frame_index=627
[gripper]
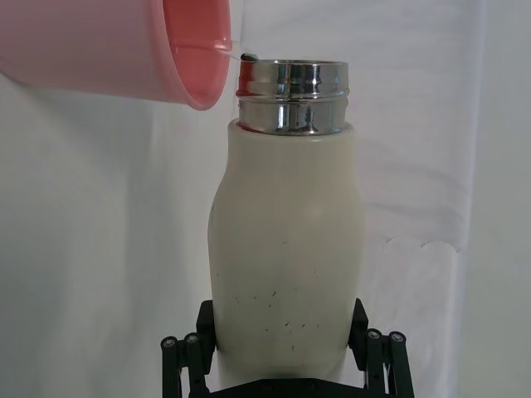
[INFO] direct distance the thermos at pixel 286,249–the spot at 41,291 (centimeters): 13.1
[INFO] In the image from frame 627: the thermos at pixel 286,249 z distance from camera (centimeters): 11.3
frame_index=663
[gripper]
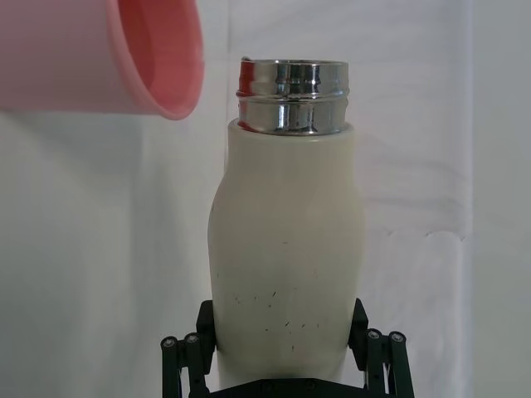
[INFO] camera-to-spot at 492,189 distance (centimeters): 37.3
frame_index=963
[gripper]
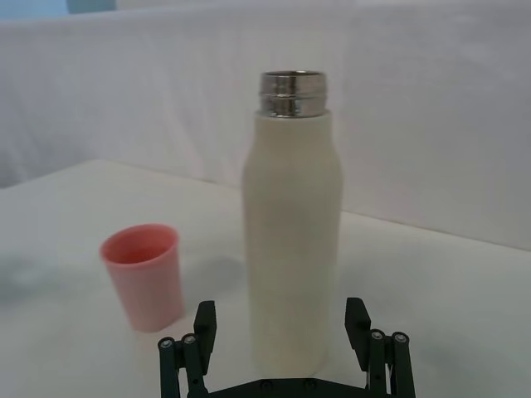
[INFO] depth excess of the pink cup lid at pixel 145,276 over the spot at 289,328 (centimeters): 4.5
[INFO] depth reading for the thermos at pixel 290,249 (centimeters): 19.6
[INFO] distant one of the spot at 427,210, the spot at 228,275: spot at 427,210
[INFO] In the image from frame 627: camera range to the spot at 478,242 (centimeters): 38.0
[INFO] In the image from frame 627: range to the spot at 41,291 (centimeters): 16.1
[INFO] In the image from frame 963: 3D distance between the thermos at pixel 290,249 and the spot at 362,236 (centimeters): 27.8
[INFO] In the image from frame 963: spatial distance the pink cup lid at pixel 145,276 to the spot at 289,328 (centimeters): 12.7
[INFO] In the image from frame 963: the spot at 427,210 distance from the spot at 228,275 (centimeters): 28.4
